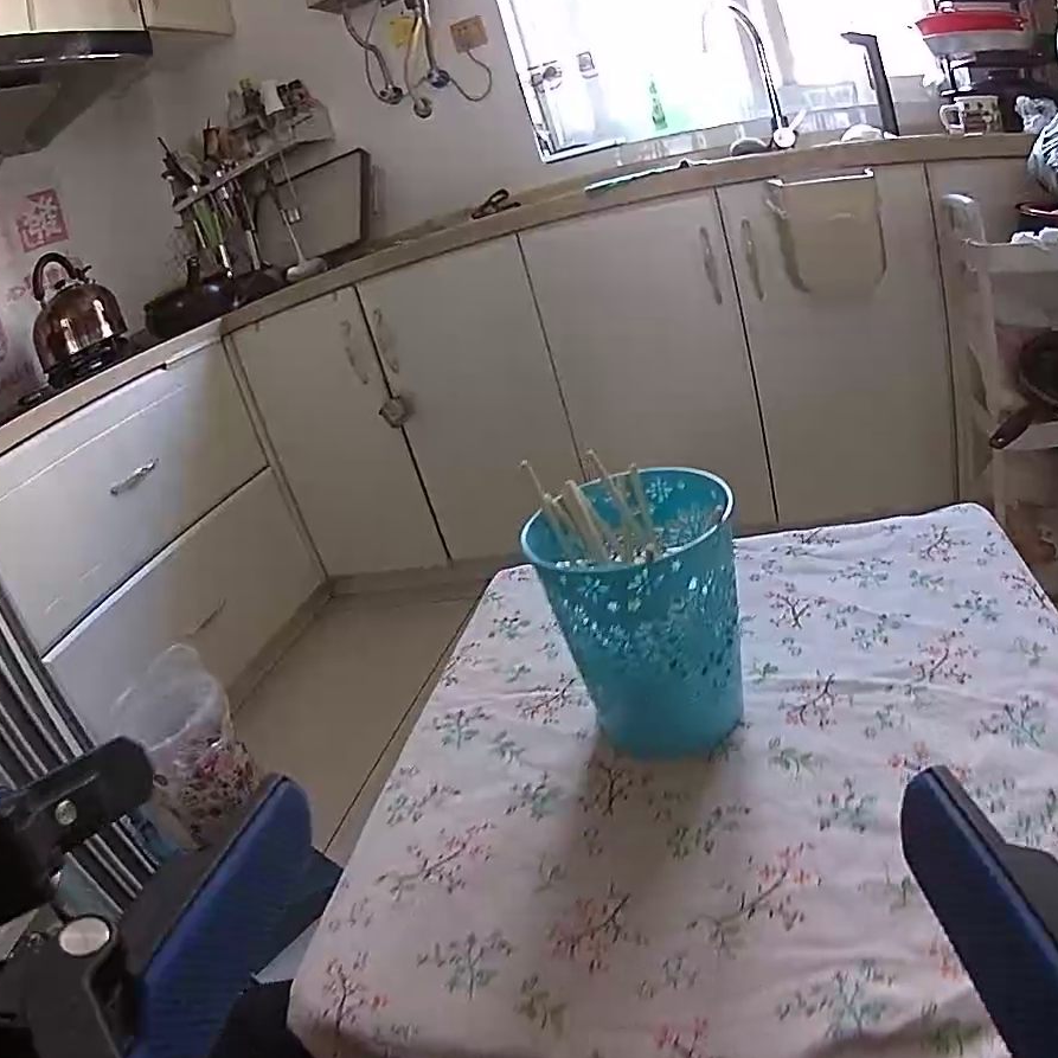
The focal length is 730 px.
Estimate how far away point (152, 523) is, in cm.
123.8
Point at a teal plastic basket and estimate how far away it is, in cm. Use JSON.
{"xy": [651, 632], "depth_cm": 41.2}
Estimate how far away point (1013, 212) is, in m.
0.98
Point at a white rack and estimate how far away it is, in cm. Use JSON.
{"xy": [986, 391], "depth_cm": 107.5}
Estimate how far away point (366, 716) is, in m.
1.34
